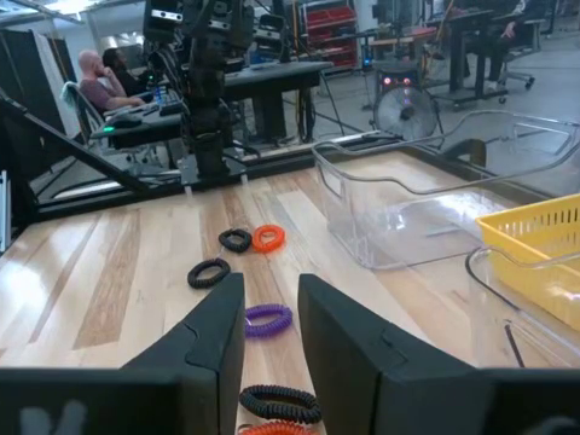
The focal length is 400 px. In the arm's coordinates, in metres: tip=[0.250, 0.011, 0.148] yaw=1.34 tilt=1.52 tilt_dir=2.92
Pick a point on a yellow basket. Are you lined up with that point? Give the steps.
Yellow basket: pixel (545, 230)
Going straight down, the gripper lands: below the image
Offset right in the image ≈ 0.265 m
Offset up in the image ≈ 0.240 m
Image right, in the arm's axes = (cos(yaw), sin(yaw)) = (cos(1.34), sin(1.34)) = (0.229, 0.973)
Image up, in the arm's axes = (-sin(yaw), cos(yaw)) = (-0.973, 0.229)
Move = offset right × image right + offset up × image up = 0.265 × (0.229, 0.973) + 0.240 × (-0.973, 0.229) = (-0.173, 0.313) m
New position = tip + move = (0.250, 0.011) + (-0.173, 0.313) = (0.077, 0.324) m
Length of the move = √((-0.173)² + 0.313²) = 0.358 m
Lined up (within 0.02 m)? 0.358 ≥ 0.02, so no
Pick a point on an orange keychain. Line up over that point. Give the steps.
Orange keychain: pixel (270, 230)
Going straight down, the gripper lands: below the image
Offset right in the image ≈ 0.012 m
Offset up in the image ≈ 0.376 m
Image right, in the arm's axes = (cos(yaw), sin(yaw)) = (cos(1.34), sin(1.34)) = (0.229, 0.973)
Image up, in the arm's axes = (-sin(yaw), cos(yaw)) = (-0.973, 0.229)
Move = offset right × image right + offset up × image up = 0.012 × (0.229, 0.973) + 0.376 × (-0.973, 0.229) = (-0.363, 0.098) m
New position = tip + move = (0.250, 0.011) + (-0.363, 0.098) = (-0.113, 0.109) m
Length of the move = √((-0.363)² + 0.098²) = 0.376 m
Already lined up (within 0.02 m)? 0.376 ≥ 0.02, so no
